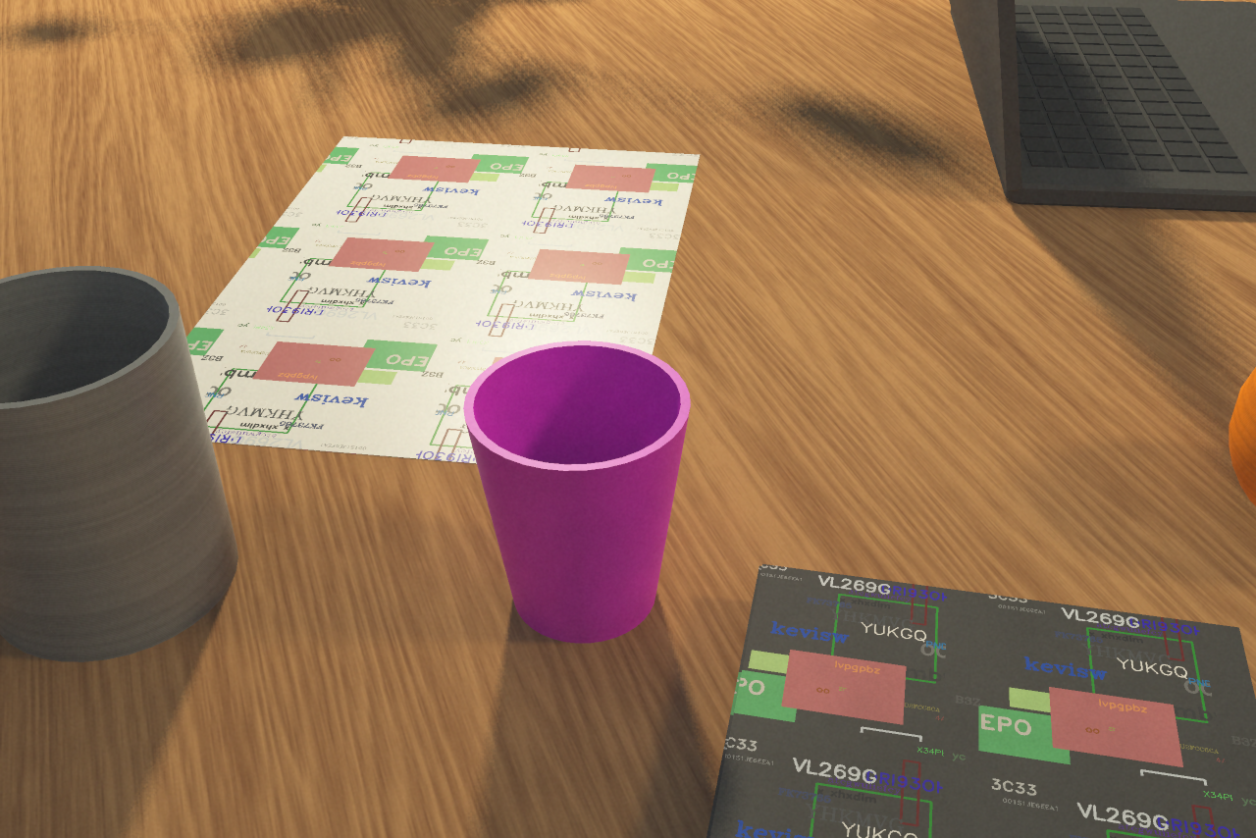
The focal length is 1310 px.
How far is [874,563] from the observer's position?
1.522 feet

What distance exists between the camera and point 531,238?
0.664 metres

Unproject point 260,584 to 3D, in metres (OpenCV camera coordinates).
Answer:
(-0.128, 0.058, 0.458)

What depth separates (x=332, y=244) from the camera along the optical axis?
2.169ft

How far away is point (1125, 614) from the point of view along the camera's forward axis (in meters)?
0.417

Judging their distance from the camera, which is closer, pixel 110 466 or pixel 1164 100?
pixel 110 466

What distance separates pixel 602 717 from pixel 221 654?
129 millimetres

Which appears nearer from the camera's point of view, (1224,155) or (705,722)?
(705,722)

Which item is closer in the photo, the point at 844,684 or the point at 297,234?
the point at 844,684

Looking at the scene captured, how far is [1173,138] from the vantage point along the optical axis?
2.377ft

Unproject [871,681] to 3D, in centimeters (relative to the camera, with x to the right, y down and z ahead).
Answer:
(7.4, 7.9, 39.5)

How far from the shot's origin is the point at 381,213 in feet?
2.260

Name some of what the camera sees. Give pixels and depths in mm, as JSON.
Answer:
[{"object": "laptop", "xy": [1117, 100], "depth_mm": 771}]

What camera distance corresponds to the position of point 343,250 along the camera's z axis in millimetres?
656

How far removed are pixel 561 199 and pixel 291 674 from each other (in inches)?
13.72

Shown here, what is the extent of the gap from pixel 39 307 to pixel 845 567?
0.289 m

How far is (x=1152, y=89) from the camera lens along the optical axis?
78.4 centimetres

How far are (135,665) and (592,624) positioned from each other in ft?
0.490
